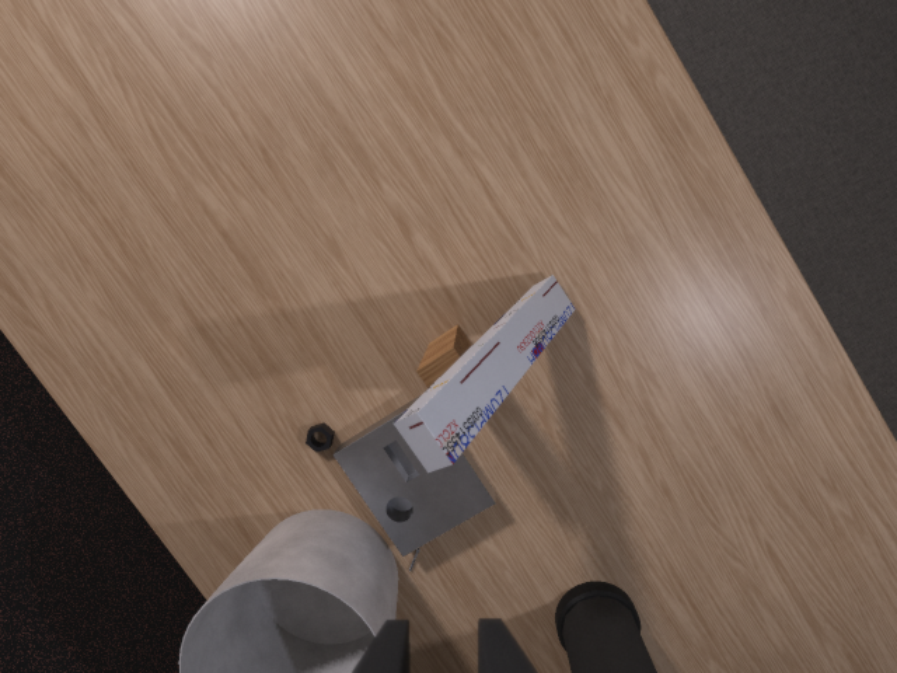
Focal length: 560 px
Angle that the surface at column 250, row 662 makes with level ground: 86 deg
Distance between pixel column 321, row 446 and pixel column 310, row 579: 0.15 metres
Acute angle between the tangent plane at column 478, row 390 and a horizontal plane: 57 deg
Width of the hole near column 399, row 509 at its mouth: 0.03 metres
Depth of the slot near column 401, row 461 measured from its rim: 0.02 metres
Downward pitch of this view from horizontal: 80 deg
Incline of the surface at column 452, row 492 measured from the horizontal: 0 deg
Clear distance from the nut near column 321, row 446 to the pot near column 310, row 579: 0.07 metres
